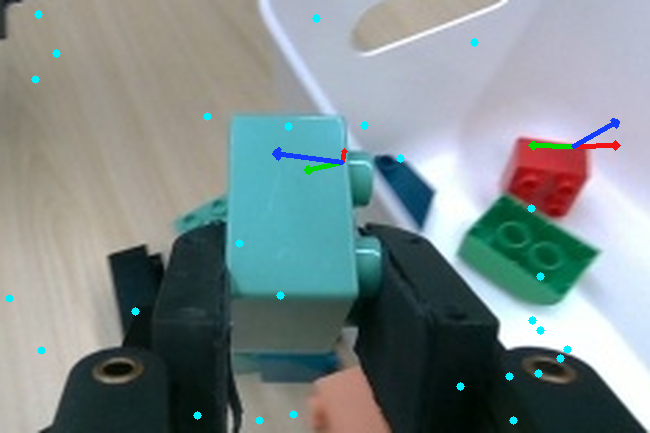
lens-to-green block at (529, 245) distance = 0.269 m
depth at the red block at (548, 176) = 0.275 m
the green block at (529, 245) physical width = 0.047 m
